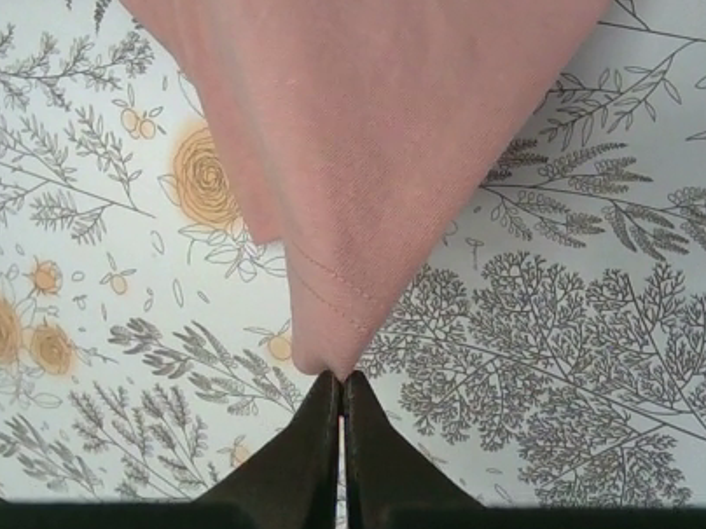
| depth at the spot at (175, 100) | 29.0 centimetres |
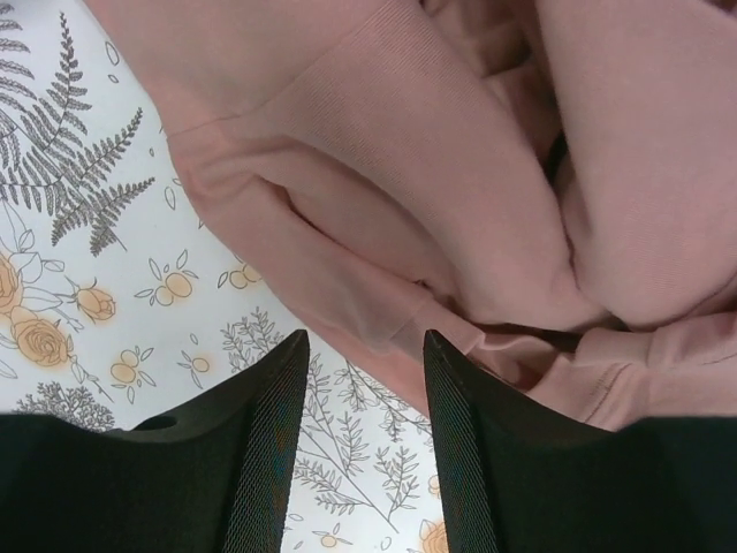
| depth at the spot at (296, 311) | 20.4 centimetres |
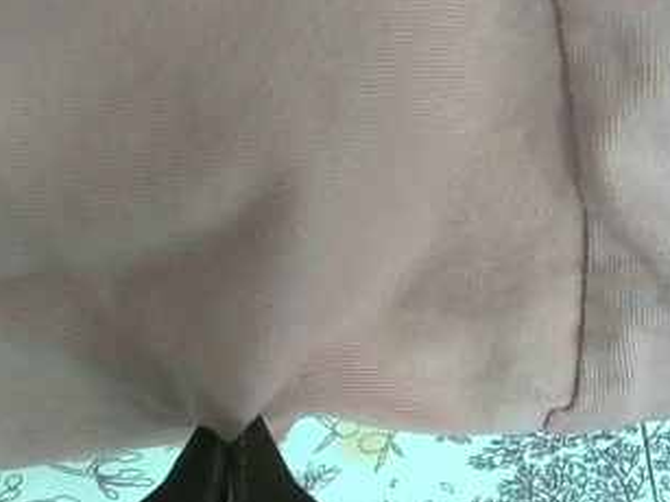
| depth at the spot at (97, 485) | 17.7 centimetres |
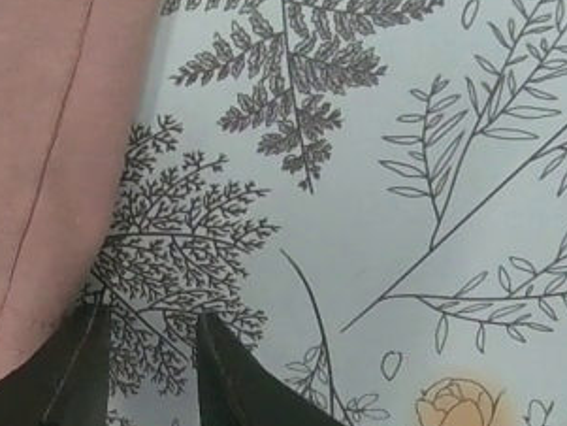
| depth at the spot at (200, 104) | 13.5 centimetres |
